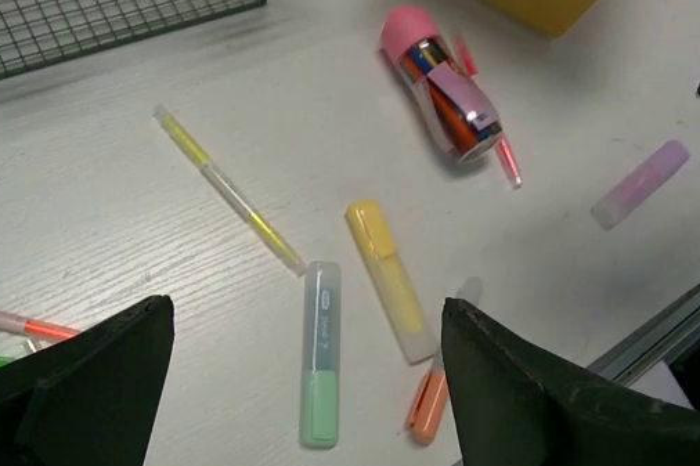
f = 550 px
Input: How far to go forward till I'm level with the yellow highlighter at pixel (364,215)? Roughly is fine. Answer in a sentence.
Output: Counting only the direction the gripper points, the yellow highlighter at pixel (364,215) is ahead of the jaw tips by 18 centimetres.
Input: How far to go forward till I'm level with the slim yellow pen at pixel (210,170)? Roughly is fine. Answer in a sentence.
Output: Counting only the direction the gripper points, the slim yellow pen at pixel (210,170) is ahead of the jaw tips by 20 centimetres.
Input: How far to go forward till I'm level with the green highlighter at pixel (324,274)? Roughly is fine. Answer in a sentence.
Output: Counting only the direction the gripper points, the green highlighter at pixel (324,274) is ahead of the jaw tips by 14 centimetres.
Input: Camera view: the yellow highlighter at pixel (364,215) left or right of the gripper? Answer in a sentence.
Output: The yellow highlighter at pixel (364,215) lies to the gripper's right.
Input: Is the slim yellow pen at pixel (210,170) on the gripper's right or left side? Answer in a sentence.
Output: The lateral correction needed for the slim yellow pen at pixel (210,170) is to the left.
